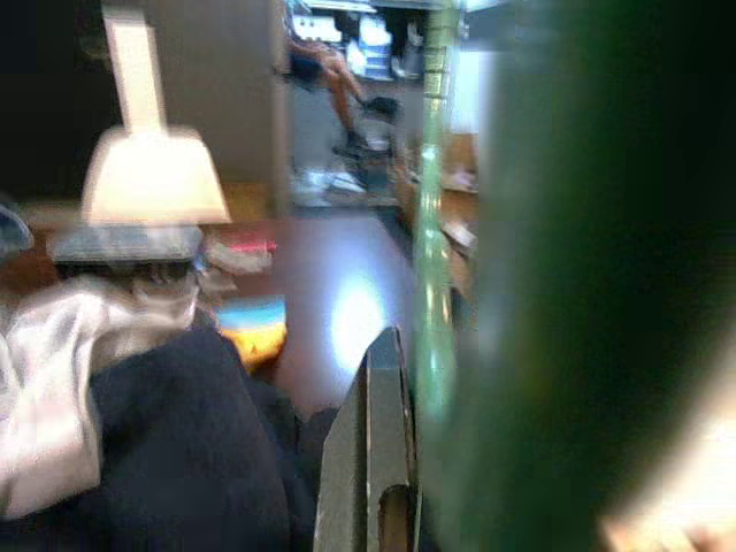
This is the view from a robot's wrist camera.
Is the spot at [355, 413] located more distant from the camera compared to the spot at [646, 430]?
Answer:
no
How far from the camera would you say the spot at [599, 67] is?
Answer:
7.7 centimeters
How far away does the spot at [641, 293] sit from the point where this was shot?
Answer:
8.7 centimeters
